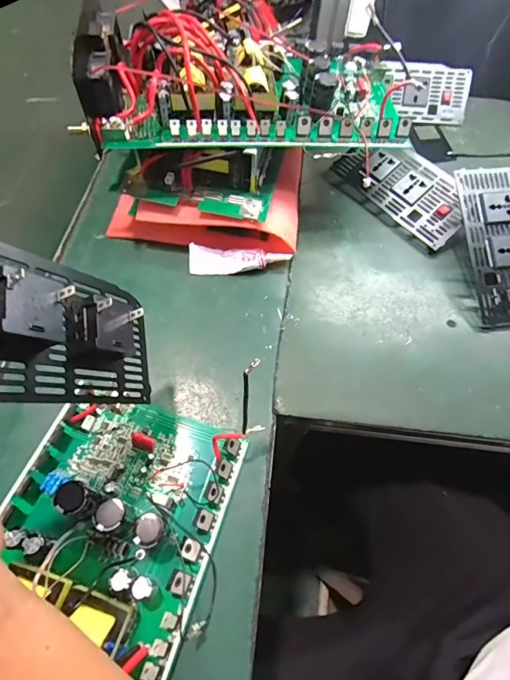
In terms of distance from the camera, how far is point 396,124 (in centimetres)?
42.0

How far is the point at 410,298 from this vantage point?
45.5cm

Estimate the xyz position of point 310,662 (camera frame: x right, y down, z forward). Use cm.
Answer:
(6.5, 37.3, 43.7)

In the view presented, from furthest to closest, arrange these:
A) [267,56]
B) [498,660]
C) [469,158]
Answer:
[469,158], [267,56], [498,660]

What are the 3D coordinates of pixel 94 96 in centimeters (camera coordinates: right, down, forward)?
(-15.3, -23.1, 36.2)

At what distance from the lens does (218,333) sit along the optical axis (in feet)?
1.400

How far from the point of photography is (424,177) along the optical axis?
1.635 feet

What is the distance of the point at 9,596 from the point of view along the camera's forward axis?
16.5cm

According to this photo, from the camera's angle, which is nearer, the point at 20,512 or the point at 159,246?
the point at 20,512

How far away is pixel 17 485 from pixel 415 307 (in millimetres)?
445

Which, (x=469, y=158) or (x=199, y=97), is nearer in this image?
(x=199, y=97)

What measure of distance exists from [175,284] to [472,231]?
36.0cm

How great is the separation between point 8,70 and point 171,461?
738mm

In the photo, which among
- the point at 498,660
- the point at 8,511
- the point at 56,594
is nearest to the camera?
the point at 56,594

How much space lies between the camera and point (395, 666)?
16.46 inches

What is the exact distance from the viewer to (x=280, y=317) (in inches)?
17.34

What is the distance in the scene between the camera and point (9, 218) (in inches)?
20.17

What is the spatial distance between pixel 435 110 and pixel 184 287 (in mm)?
514

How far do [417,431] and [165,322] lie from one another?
293 millimetres

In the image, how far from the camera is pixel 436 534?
44.5 centimetres

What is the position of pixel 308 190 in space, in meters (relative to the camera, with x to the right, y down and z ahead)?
(0.076, -0.209, 0.528)

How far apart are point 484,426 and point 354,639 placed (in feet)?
0.960
